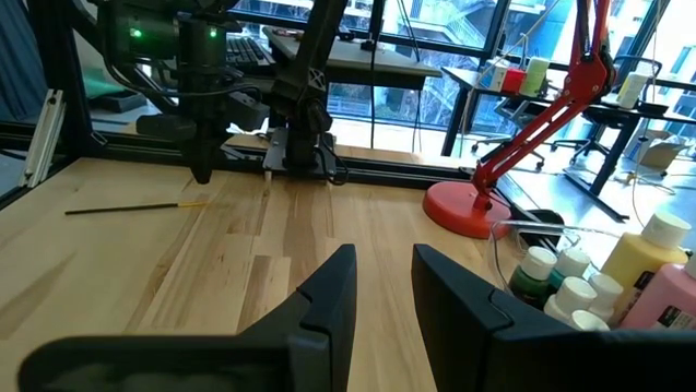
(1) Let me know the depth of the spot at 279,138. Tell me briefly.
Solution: 71.5 cm.
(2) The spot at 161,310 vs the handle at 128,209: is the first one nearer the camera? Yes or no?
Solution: yes
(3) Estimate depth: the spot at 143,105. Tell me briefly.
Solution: Close to 324.7 cm.
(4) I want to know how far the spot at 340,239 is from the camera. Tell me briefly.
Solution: Somewhere near 49.1 cm.
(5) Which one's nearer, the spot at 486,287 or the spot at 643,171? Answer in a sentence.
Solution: The spot at 486,287 is the nearer one.
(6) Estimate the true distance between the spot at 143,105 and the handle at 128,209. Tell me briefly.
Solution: approx 328.9 cm
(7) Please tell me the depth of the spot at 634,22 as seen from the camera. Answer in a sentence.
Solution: I'd say 325.5 cm.
